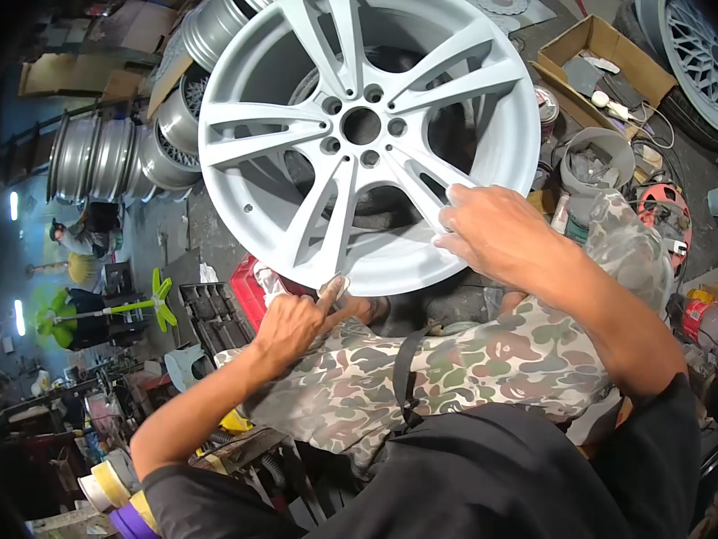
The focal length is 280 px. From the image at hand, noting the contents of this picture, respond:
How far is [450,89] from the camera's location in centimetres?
31.7

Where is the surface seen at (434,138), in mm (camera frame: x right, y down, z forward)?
(160, -285, 532)

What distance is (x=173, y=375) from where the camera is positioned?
1.214 metres

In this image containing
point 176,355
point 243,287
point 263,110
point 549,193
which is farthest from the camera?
point 176,355

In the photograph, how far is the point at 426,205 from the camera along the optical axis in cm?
39.4

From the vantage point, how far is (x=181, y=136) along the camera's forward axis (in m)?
0.826

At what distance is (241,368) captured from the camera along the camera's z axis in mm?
304

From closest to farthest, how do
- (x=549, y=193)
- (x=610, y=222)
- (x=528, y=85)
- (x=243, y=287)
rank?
(x=610, y=222) → (x=528, y=85) → (x=549, y=193) → (x=243, y=287)

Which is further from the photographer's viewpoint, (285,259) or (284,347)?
(285,259)

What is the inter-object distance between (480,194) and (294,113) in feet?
1.030

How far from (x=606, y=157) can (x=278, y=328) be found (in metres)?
0.776

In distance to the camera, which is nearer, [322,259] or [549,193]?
[322,259]

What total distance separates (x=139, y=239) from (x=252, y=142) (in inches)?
96.06

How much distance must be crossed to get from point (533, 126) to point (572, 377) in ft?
1.134

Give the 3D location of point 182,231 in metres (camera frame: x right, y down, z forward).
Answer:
(-0.959, -0.216, 1.270)

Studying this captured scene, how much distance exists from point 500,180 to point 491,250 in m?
0.238

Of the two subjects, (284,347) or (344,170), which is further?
(344,170)

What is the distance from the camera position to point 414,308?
29.37 inches

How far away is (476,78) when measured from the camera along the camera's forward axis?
298mm

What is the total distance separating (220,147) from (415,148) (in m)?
0.319

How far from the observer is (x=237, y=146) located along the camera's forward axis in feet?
1.296

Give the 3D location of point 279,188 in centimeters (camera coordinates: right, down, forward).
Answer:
(-17.8, -18.1, 58.3)

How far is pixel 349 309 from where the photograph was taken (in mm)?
672
